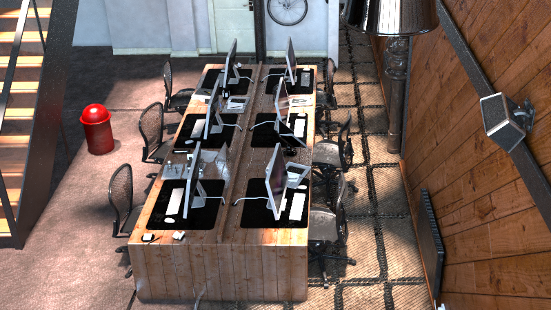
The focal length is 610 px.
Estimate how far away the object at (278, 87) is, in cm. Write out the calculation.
Edges: (282, 76), (274, 103)
Actual span ~ 39.4 cm
Apparent span = sqrt((282 - 274)**2 + (103 - 76)**2) = 28 px
Depth = focal length * actual span / apparent span = 610 * 39.4 / 28 = 858.4 cm
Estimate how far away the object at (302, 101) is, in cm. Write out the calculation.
Edges: (288, 100), (312, 100)
Actual span ~ 32.1 cm
Apparent span = 312 - 288 = 24 px
Depth = focal length * actual span / apparent span = 610 * 32.1 / 24 = 815.9 cm
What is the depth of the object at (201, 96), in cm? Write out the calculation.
Edges: (193, 93), (210, 98)
Actual span ~ 24.8 cm
Apparent span = sqrt((210 - 193)**2 + (98 - 93)**2) = 18 px
Depth = focal length * actual span / apparent span = 610 * 24.8 / 18 = 840.4 cm
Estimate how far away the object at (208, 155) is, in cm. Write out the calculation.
Edges: (200, 154), (217, 154)
Actual span ~ 20.3 cm
Apparent span = 217 - 200 = 17 px
Depth = focal length * actual span / apparent span = 610 * 20.3 / 17 = 728.4 cm
